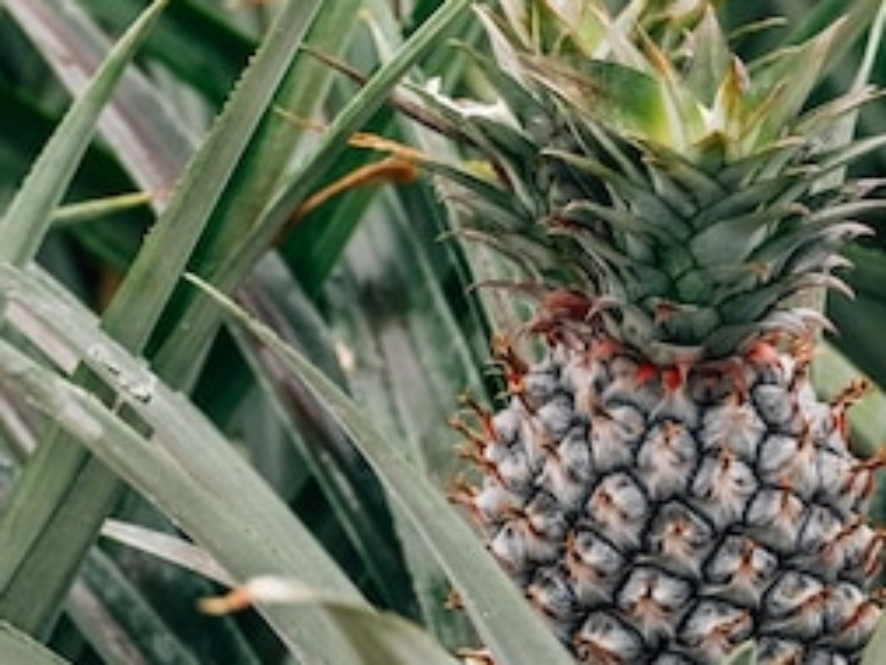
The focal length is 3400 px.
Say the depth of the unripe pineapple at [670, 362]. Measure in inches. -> Its depth is about 38.3 inches.
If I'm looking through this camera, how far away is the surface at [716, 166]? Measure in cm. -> Close to 92.6 centimeters.
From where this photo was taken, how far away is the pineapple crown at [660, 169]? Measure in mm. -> It's roughly 925 millimeters from the lens.
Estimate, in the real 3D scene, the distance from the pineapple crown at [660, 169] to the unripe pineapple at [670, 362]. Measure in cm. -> About 7.0 centimeters apart.
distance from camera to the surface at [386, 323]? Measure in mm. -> The camera is 1217 millimeters from the surface at [386, 323].
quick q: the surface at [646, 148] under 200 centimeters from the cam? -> Yep
